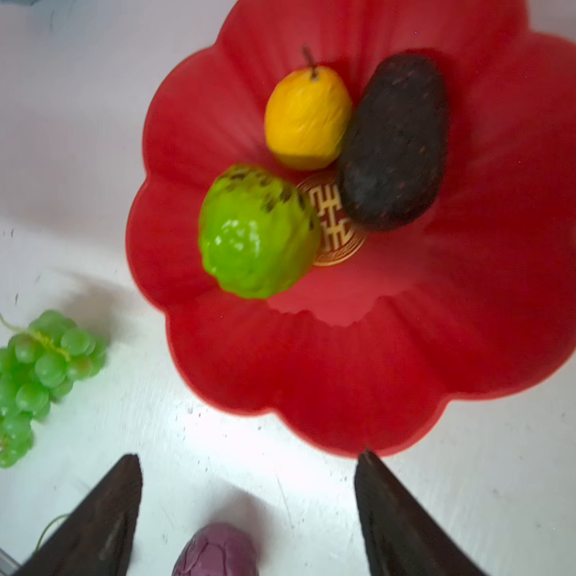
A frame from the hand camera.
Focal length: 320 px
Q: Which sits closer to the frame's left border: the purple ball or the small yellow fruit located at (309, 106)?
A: The purple ball
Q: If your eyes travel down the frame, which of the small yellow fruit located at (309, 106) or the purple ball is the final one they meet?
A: The purple ball
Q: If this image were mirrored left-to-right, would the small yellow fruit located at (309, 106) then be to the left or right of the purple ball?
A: Left
